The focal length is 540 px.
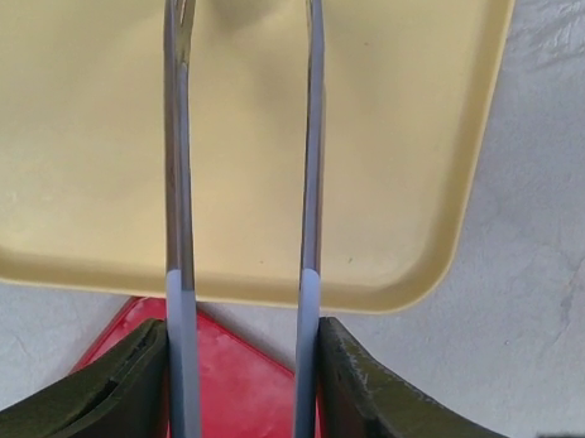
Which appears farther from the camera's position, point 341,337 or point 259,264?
point 259,264

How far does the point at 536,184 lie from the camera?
0.26m

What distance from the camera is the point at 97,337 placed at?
239mm

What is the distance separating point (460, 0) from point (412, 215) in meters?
0.09

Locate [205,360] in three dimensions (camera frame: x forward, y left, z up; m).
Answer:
(0.250, 0.041, -0.066)

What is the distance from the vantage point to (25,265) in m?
0.22

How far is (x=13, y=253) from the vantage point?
0.733 ft

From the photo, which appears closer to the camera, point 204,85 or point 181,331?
point 181,331

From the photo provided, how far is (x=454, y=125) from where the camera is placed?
0.25 metres

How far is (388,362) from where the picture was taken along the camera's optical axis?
0.894 ft

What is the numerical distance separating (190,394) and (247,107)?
13.3 centimetres

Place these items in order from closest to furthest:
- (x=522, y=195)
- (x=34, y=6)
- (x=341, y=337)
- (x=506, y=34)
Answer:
1. (x=341, y=337)
2. (x=34, y=6)
3. (x=506, y=34)
4. (x=522, y=195)

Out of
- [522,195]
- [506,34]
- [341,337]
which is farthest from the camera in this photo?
[522,195]

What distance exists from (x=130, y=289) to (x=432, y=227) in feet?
0.46

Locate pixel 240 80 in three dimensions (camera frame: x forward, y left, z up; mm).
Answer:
(225, 22, 57)

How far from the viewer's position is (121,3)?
0.21 meters

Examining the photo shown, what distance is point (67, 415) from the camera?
0.08 meters

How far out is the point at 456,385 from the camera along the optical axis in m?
0.28

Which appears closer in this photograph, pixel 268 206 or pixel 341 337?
pixel 341 337

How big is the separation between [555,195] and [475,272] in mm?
53

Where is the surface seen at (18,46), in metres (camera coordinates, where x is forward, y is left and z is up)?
(0.207, 0.106, 0.067)

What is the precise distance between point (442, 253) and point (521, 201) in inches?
1.88

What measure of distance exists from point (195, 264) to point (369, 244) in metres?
0.08
